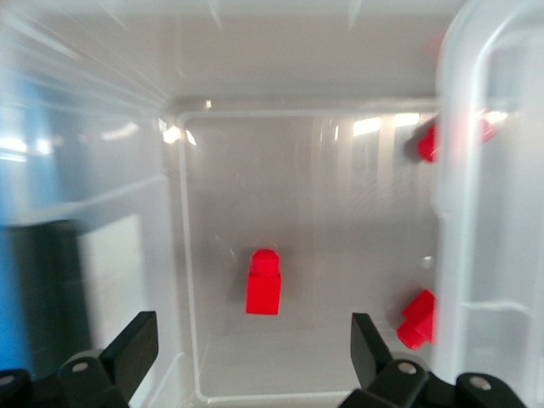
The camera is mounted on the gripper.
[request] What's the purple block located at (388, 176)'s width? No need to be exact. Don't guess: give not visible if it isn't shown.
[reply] not visible
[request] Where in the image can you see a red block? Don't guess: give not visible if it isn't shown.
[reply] (264, 283)
